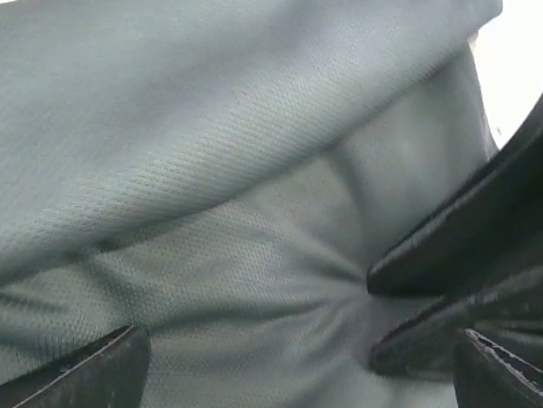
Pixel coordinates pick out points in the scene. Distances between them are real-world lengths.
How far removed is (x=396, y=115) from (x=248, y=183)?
0.275 feet

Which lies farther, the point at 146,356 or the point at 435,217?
the point at 435,217

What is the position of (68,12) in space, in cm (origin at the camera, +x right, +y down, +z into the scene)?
(-4.9, -4.6, 13.8)

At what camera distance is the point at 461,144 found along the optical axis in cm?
22.3

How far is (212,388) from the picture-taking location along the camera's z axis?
14.9 centimetres

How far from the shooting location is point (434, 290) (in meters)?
0.194

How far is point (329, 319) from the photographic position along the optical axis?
173 mm

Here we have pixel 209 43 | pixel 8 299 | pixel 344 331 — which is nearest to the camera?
pixel 8 299

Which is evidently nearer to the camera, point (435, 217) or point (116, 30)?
point (116, 30)

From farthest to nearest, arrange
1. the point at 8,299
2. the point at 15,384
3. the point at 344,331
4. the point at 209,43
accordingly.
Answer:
the point at 344,331 → the point at 209,43 → the point at 8,299 → the point at 15,384

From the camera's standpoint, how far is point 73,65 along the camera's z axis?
0.132 m

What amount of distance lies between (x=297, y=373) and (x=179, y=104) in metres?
0.086

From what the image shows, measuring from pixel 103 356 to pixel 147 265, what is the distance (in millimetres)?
30

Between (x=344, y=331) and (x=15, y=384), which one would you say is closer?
(x=15, y=384)

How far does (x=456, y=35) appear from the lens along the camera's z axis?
0.195 m

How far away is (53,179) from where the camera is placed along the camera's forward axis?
0.402 feet

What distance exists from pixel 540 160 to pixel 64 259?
148mm

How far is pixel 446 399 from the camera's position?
7.21 inches

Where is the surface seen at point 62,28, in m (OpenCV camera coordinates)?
(-0.049, -0.041, 0.135)

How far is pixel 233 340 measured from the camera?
0.156 meters

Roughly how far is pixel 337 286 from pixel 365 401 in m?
0.040

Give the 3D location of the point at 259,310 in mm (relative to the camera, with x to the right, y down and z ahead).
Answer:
(-4, 33, 160)

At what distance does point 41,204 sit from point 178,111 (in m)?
0.040
